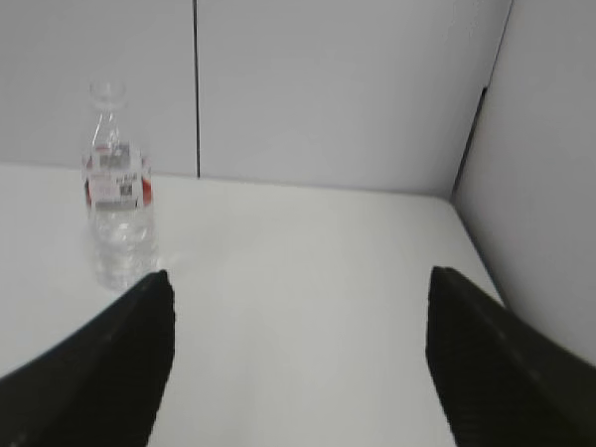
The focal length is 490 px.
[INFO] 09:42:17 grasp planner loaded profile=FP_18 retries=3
Between the surface at <200, 137> and the surface at <391, 440>, which is further from where the shot was taken?
Answer: surface at <200, 137>
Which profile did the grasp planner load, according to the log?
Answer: The grasp planner loaded profile FP_18.
What's the straight distance from the surface at <281, 196> over to the grey wall panels @ <322, 79>? (in millimeters) A rough figure will do. Leave out the unit.
Answer: 172
Estimate the distance from the camera to the grey wall panels @ <322, 79>. (in millimeters) A rough figure will do. Leave out the unit.
Answer: 662
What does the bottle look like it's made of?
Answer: Clear plastic
Find the depth of the surface at <392, 256>. (in millimeters) A rough figure will do. Leave out the unit.
Answer: 560
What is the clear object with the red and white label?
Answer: A bottle
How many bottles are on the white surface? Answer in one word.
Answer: One
